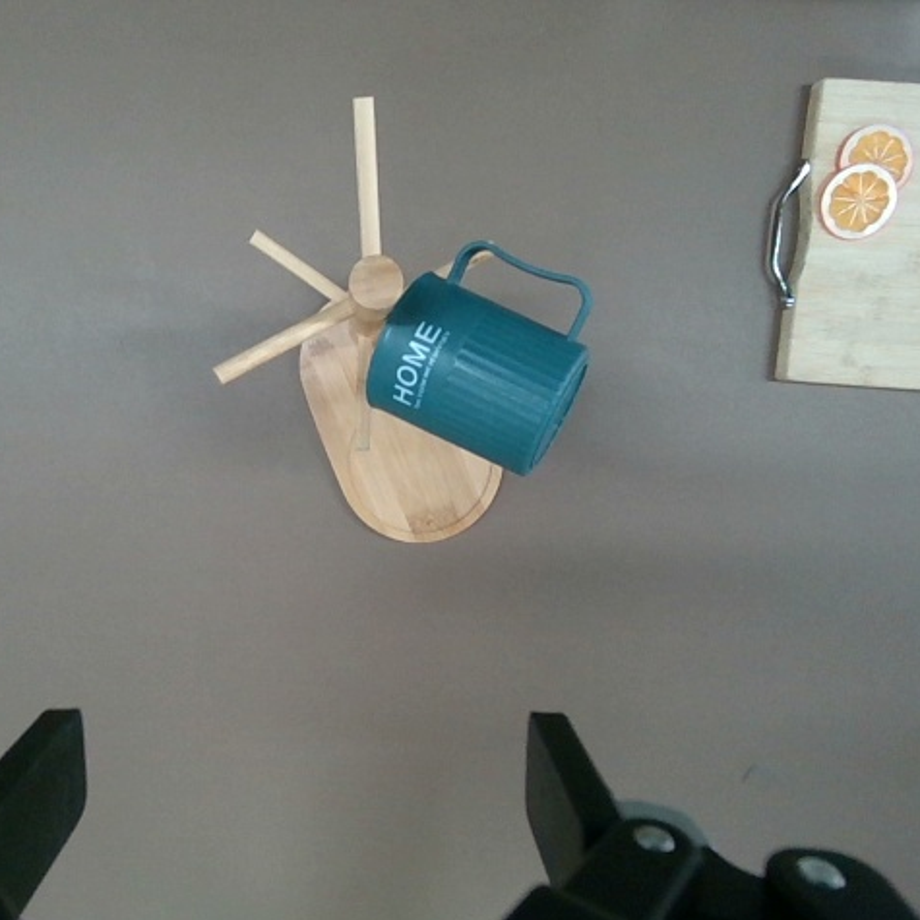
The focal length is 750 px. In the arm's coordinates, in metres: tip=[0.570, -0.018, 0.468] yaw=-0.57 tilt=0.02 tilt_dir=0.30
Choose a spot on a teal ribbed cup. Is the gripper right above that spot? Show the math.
Teal ribbed cup: at (473, 372)
Where the gripper would land: (335, 505)
Error right in the picture ≈ 0.076 m
Error up in the picture ≈ 0.095 m
Picture right, in the arm's axes = (cos(yaw), sin(yaw)) = (cos(-0.57), sin(-0.57)) = (0.842, -0.540)
Picture up, in the arm's axes = (-sin(yaw), cos(yaw)) = (0.540, 0.842)
Move = error right × picture right + error up × picture up = 0.076 × (0.842, -0.540) + 0.095 × (0.540, 0.842) = (0.115, 0.039) m
Target = tip + move = (0.570, -0.018) + (0.115, 0.039) = (0.685, 0.021) m
Length of the move = √(0.115² + 0.039²) = 0.121 m
Lined up (within 0.02 m)? 0.121 ≥ 0.02, so no
